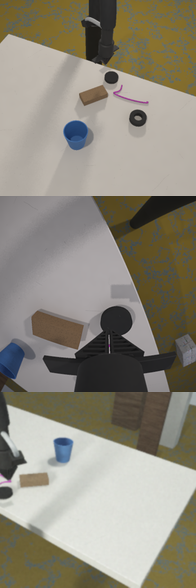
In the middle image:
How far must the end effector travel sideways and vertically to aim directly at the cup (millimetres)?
Left 253 mm, down 137 mm.

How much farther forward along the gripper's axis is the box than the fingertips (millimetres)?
Approx. 55 mm.

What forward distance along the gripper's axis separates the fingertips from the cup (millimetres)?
Approx. 26 mm.

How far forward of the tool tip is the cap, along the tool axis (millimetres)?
Approx. 62 mm.

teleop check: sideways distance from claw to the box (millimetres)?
Left 95 mm.

